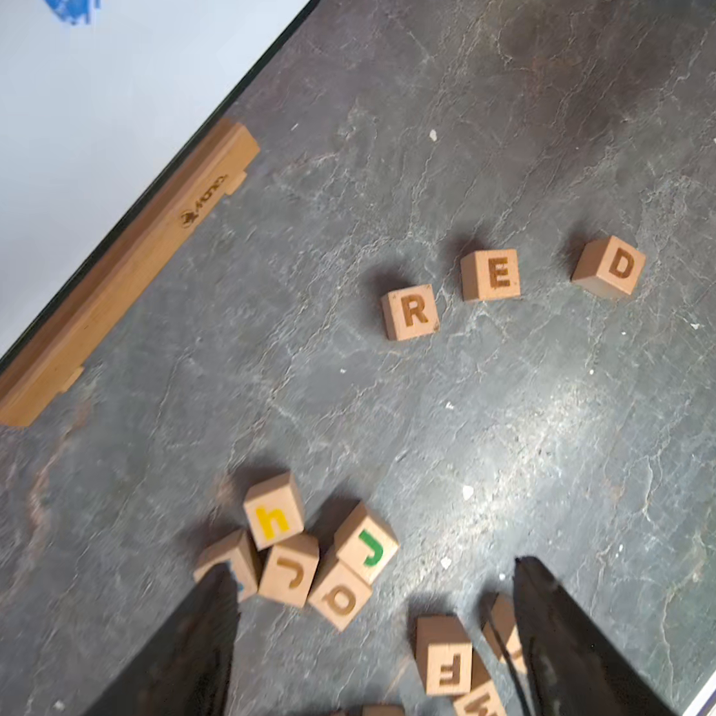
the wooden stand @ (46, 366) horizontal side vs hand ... Left
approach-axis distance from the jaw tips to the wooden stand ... 128 mm
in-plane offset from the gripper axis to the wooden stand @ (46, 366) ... Left: 167 mm / down: 25 mm
